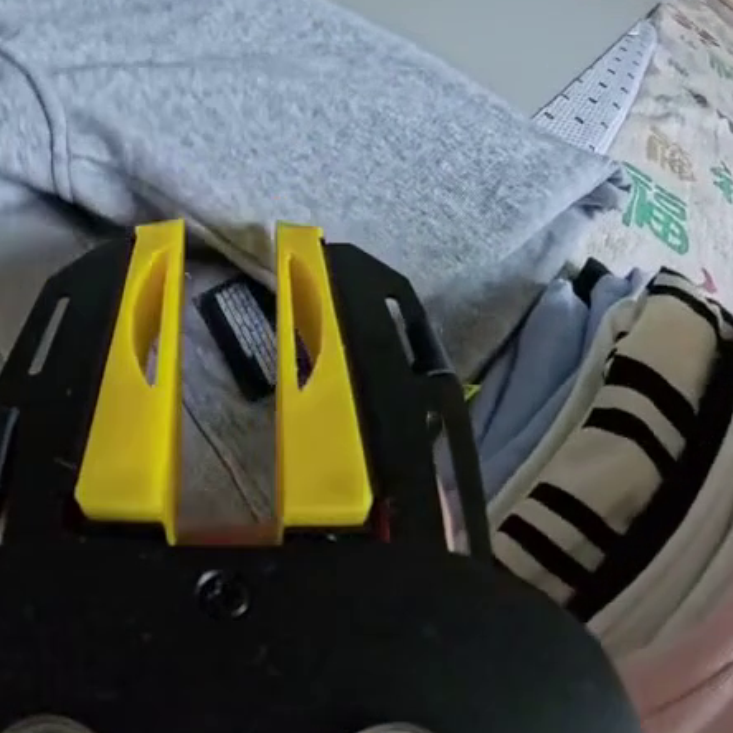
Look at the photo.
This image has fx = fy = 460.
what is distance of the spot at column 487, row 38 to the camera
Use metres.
about 0.482m
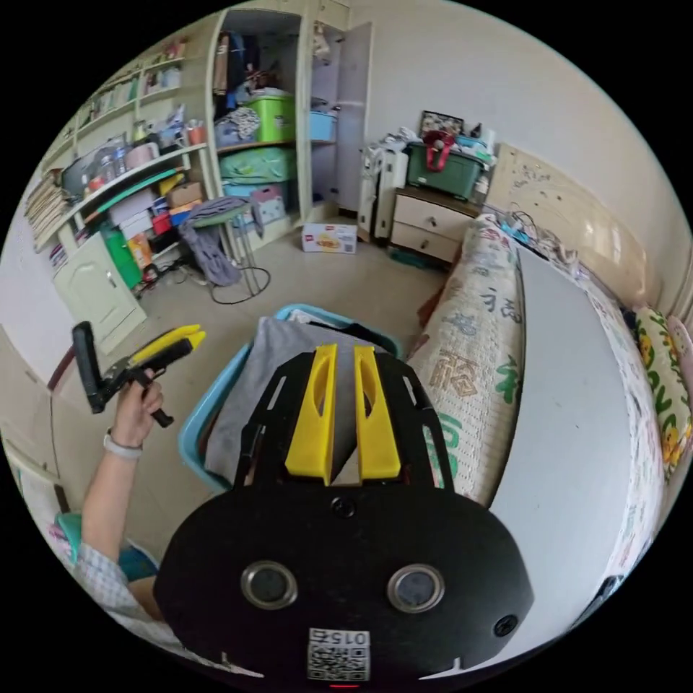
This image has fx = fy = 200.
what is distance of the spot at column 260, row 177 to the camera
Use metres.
about 1.206m
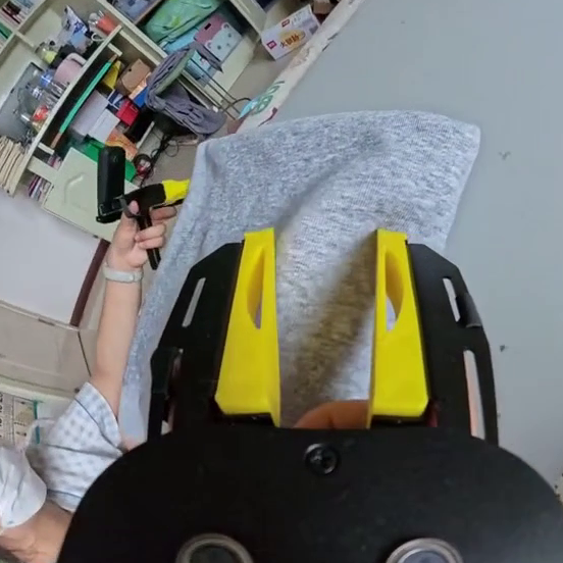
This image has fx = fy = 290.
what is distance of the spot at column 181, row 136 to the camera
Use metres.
about 2.076m
